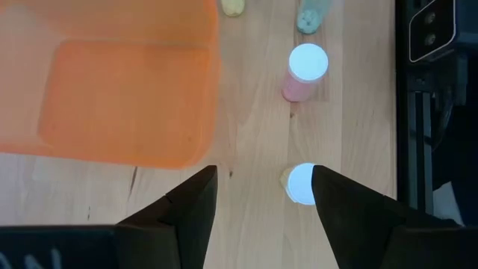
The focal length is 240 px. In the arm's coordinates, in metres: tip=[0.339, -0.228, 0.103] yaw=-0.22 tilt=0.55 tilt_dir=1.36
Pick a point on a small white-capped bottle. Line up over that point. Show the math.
Small white-capped bottle: at (300, 183)
Spot straight below the gripper: (253, 183)
Gap right in the picture: about 0.028 m
Gap up in the picture: about -0.001 m
Picture right, in the arm's axes = (cos(yaw), sin(yaw)) = (cos(-0.22), sin(-0.22)) = (0.976, -0.218)
Picture up, in the arm's axes = (-sin(yaw), cos(yaw)) = (0.218, 0.976)
Move = gap right * picture right + gap up * picture up = 0.028 * (0.976, -0.218) + (-0.001) * (0.218, 0.976) = (0.027, -0.007) m
Goal = tip + move = (0.339, -0.228) + (0.027, -0.007) = (0.366, -0.235) m
Length of the move = sqrt(0.027^2 + (-0.007)^2) = 0.028 m
Already lined up (within 0.02 m)? 0.028 >= 0.02, so no
